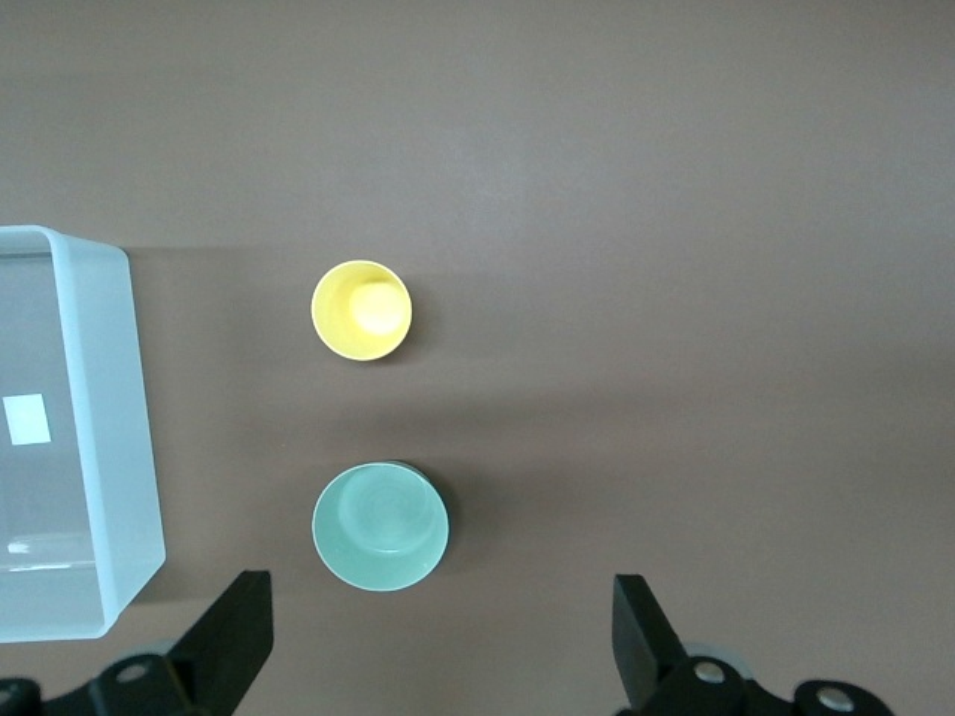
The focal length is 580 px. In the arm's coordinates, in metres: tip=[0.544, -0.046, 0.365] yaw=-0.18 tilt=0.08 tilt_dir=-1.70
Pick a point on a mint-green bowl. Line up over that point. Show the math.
Mint-green bowl: pixel (379, 521)
Where the gripper would land: (469, 364)
Error right in the image ≈ -0.089 m
Error up in the image ≈ -0.150 m
Image right, in the arm's axes = (cos(yaw), sin(yaw)) = (cos(-0.18), sin(-0.18)) = (0.984, -0.179)
Image up, in the arm's axes = (-sin(yaw), cos(yaw)) = (0.179, 0.984)
Move = error right × image right + error up × image up = -0.089 × (0.984, -0.179) + (-0.150) × (0.179, 0.984) = (-0.114, -0.132) m
Goal = tip + move = (0.544, -0.046) + (-0.114, -0.132) = (0.430, -0.178) m
Length of the move = √((-0.114)² + (-0.132)²) = 0.174 m
Already lined up (within 0.02 m)? 0.174 ≥ 0.02, so no
